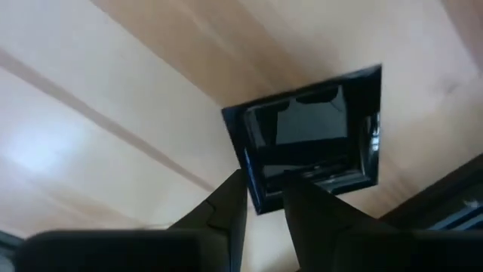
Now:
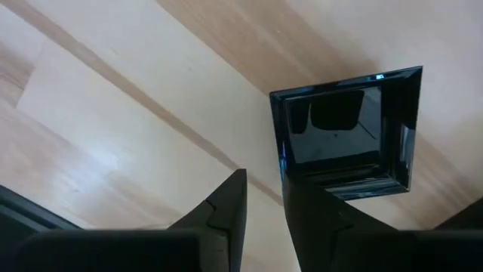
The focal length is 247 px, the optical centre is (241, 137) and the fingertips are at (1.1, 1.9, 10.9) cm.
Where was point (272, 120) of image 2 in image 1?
[226, 130]
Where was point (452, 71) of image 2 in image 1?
[407, 72]
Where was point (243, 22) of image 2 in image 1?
[183, 16]
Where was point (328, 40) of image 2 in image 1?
[283, 42]
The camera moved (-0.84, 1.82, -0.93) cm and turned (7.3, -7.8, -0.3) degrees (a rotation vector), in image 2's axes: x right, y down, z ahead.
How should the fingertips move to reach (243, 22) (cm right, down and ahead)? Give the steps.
Same point in image 1: (183, 16)
Lens distortion: small
Without the rotation = (183, 16) rotated by (-7.3, 7.8, 0.3) degrees = (220, 55)
Shift in y = 55 - 22 = 33 px
Pixels from centre = 55 - 137 = -82 px
Depth = (focal length × move down - pixels from centre × move ahead) / shift = (247 × 1.82 - (-82) × (-0.93)) / 33 = (449.54 - 76.26) / 33 = 373.28 / 33 = 11.3 cm
Right of the camera = (x - centre x) × depth / focal length = (243 - 241) × 11.3 / 247 = 0.1 cm
Down from the camera = (y - centre y) × depth / focal length = (22 - 137) × 11.3 / 247 = -5.3 cm
From the fingertips = (right, down, depth) - fingertips = (0.1, -5.3, 11.3) - (1.1, 1.9, 10.9) = (-1.0, -7.2, 0.4) cm
Would closing now pinch that exact spot? no
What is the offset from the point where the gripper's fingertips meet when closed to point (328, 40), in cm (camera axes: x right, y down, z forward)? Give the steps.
Same point in image 1: (283, 42)
Lens distortion: small
Without the rotation = (283, 42) rotated by (-7.3, 7.8, 0.3) degrees = (317, 75)
Shift in y = 75 - 40 = 35 px
Pixels from centre = 75 - 137 = -62 px
Depth = (focal length × move down - pixels from centre × move ahead) / shift = (247 × 1.82 - (-62) × (-0.93)) / 35 = (449.54 - 57.66) / 35 = 391.88 / 35 = 11.2 cm
Right of the camera = (x - centre x) × depth / focal length = (328 - 241) × 11.2 / 247 = 3.9 cm
Down from the camera = (y - centre y) × depth / focal length = (40 - 137) × 11.2 / 247 = -4.4 cm
From the fingertips = (right, down, depth) - fingertips = (3.9, -4.4, 11.2) - (1.1, 1.9, 10.9) = (2.8, -6.3, 0.3) cm
Would closing now pinch that exact spot? no
